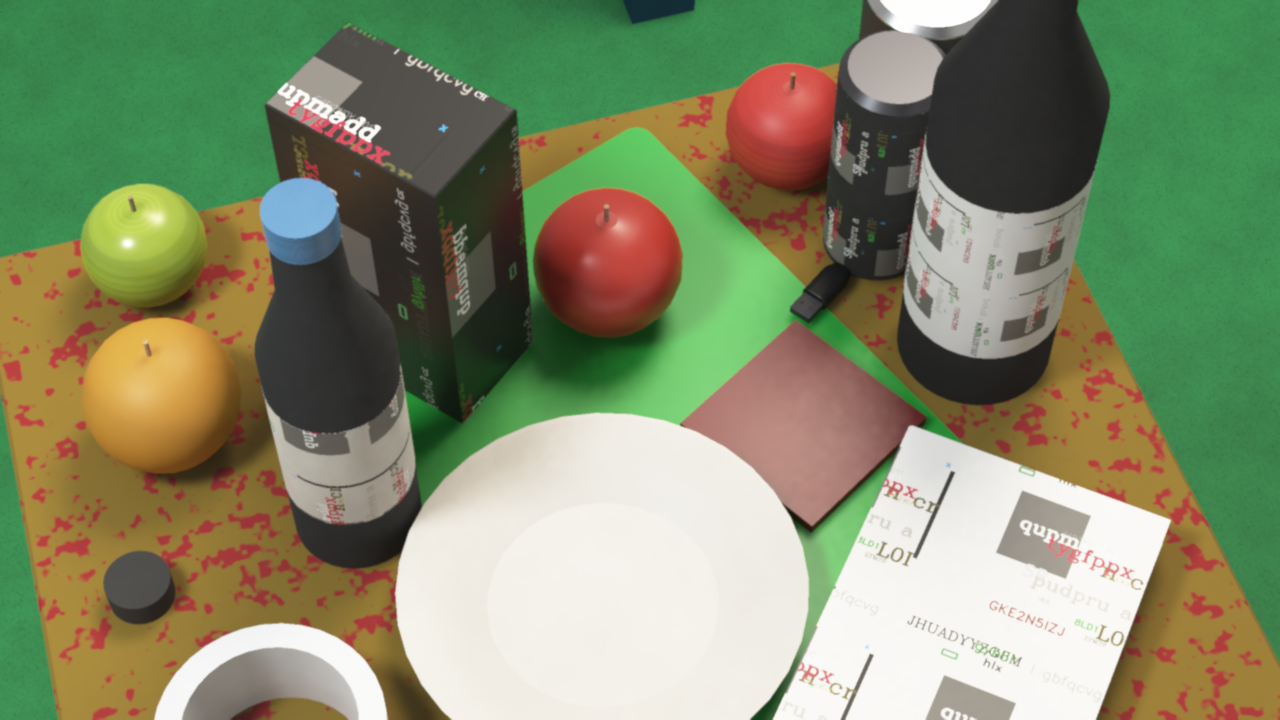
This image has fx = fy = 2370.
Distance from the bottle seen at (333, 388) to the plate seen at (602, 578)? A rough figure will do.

Roughly 18 cm.

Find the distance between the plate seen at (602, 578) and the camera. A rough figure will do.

Roughly 109 cm.

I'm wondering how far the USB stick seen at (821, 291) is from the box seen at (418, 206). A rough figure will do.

Roughly 25 cm.

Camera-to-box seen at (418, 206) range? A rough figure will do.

Roughly 102 cm.

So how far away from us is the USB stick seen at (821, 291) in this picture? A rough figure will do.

Roughly 118 cm.

